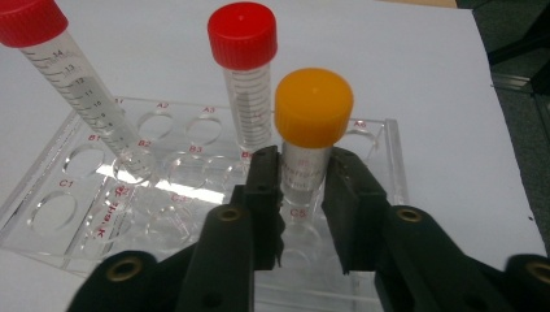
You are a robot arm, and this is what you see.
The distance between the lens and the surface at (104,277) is 5.5 cm.
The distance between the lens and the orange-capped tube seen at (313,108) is 7.0 cm.
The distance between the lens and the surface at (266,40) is 8.1 cm.
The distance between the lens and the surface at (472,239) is 17.2 cm.
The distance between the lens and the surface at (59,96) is 24.1 cm.
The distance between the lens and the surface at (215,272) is 5.3 cm.
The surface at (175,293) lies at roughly 6.3 cm from the camera.
